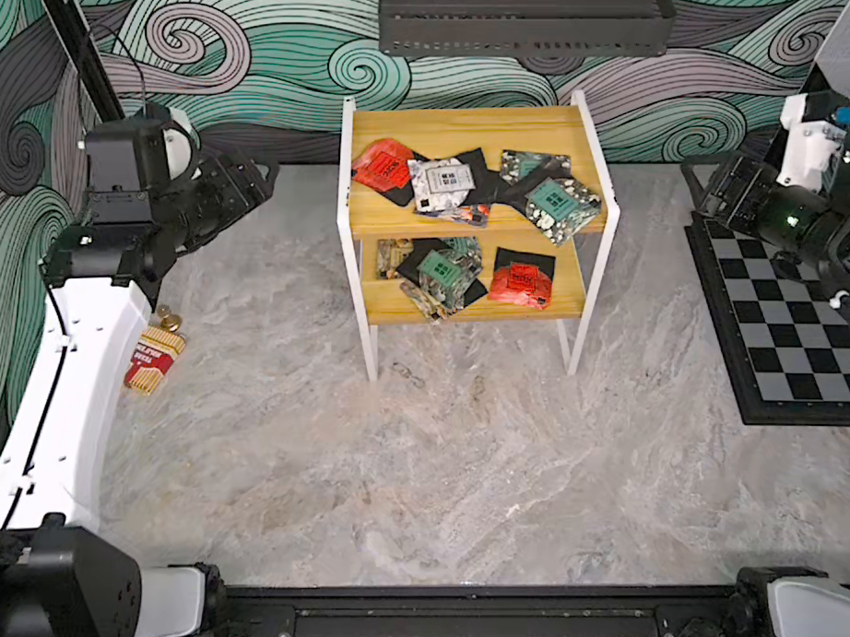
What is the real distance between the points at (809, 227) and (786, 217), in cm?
2.4
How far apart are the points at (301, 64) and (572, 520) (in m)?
0.803
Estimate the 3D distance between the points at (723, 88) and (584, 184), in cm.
57.2
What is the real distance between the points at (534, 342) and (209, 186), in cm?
55.9
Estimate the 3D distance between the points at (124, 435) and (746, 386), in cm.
85.4
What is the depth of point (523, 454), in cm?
89.4
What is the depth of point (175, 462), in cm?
88.5
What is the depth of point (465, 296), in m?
0.855
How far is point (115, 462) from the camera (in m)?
0.884
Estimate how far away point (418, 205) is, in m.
0.724
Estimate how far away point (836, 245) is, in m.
0.517
